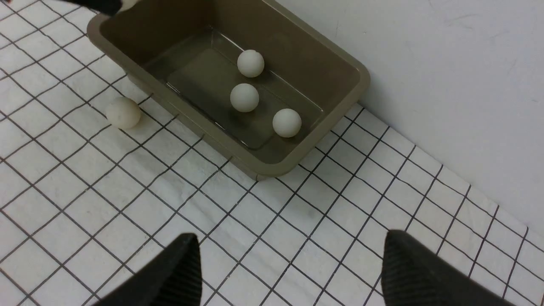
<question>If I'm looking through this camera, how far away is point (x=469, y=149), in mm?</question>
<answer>Roughly 558 millimeters.</answer>
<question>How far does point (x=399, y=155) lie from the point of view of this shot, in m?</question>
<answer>Roughly 0.623 meters.</answer>
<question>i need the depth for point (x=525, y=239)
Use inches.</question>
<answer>Roughly 23.2 inches.</answer>
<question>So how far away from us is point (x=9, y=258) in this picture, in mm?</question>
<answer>Roughly 417 millimeters.</answer>
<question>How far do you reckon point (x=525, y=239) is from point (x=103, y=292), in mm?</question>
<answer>Roughly 589 millimeters.</answer>
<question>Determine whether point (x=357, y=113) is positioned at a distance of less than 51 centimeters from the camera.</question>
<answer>No.</answer>
